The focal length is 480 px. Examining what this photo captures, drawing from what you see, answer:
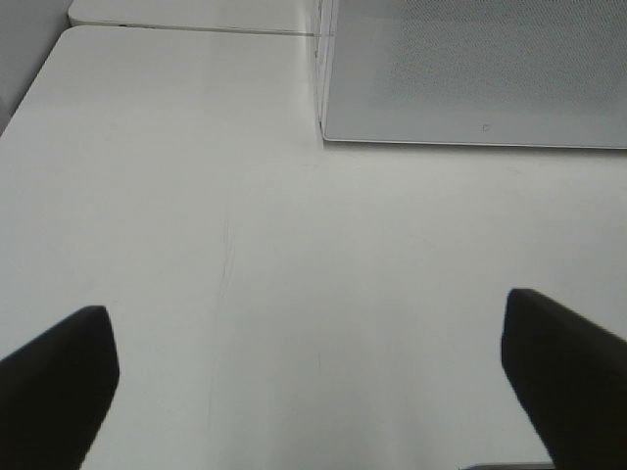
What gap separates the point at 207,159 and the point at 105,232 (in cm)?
12.8

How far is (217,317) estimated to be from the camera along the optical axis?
1.289 ft

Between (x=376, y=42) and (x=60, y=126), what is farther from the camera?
(x=60, y=126)

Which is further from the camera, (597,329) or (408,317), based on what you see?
(408,317)

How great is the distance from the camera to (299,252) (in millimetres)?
440

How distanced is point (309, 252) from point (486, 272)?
0.527 ft

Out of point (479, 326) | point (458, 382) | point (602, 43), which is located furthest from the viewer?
point (602, 43)

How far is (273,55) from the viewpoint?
0.65 meters

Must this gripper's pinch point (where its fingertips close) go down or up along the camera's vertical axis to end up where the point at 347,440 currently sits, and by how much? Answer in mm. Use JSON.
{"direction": "down", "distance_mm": 126}

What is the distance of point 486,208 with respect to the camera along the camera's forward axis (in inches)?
19.18

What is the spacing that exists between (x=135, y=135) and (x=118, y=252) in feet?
0.51

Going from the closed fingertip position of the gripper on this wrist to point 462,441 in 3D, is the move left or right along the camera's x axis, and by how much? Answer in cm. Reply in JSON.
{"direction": "right", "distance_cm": 10.7}

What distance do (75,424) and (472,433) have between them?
31.7 centimetres

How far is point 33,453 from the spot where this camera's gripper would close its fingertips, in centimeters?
6.1

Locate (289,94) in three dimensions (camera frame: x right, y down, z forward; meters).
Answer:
(-0.027, -0.146, 0.593)

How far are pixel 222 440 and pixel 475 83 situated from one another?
0.38 meters

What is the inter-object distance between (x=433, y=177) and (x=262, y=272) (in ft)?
0.70

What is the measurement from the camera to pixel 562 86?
1.555ft

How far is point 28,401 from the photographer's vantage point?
0.09m

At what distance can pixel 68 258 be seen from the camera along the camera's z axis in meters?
0.42

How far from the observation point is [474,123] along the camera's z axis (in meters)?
0.51

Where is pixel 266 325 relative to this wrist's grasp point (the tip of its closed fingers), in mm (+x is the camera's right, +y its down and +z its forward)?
(-36, 59, 271)

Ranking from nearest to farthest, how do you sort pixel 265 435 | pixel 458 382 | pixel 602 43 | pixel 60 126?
pixel 265 435, pixel 458 382, pixel 602 43, pixel 60 126

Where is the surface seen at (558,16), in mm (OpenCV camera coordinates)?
(212, -170, 420)

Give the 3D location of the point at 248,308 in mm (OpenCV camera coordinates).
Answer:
(-52, 79, 400)

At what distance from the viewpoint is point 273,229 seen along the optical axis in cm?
45.5

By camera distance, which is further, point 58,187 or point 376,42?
point 58,187
